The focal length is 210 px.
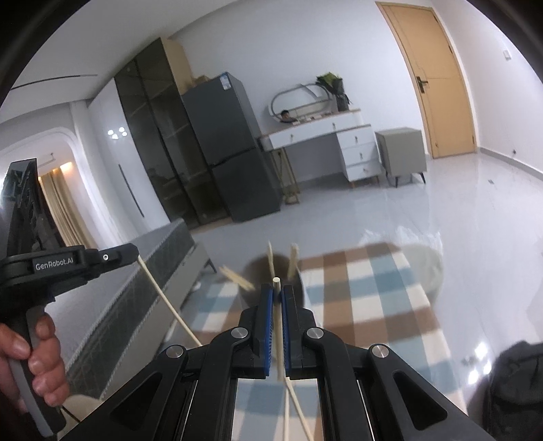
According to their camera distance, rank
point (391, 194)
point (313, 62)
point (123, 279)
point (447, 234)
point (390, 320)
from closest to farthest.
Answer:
point (390, 320), point (123, 279), point (447, 234), point (391, 194), point (313, 62)

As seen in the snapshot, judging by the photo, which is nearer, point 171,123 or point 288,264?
point 288,264

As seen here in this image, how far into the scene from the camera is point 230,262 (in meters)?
1.460

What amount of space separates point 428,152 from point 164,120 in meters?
3.021

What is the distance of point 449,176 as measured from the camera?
1.441 m

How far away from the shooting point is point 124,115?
1.793m

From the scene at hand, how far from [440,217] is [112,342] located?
6.004 ft

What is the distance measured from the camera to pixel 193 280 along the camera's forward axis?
3.770 ft

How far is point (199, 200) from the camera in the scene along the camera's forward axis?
2.163m

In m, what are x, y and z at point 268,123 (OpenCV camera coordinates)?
(-0.036, -1.052, 2.125)

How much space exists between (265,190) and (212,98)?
0.994m

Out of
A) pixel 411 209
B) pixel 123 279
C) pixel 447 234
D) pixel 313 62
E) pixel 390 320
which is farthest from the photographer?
pixel 313 62

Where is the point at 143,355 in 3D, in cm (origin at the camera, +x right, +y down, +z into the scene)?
(-55.8, 56.0, 63.8)

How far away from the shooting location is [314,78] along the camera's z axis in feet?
5.986

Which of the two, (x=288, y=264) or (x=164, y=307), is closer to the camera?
(x=288, y=264)

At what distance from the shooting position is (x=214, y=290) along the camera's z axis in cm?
62.2

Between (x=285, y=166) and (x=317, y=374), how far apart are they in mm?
2310

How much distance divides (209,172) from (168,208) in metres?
0.720

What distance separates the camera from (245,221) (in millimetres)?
2085

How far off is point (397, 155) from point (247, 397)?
5.997 ft

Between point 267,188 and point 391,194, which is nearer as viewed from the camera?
point 391,194

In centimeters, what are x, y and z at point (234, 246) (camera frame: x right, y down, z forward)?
(-30.1, 20.7, 168.1)

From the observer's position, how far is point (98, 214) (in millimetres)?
2188
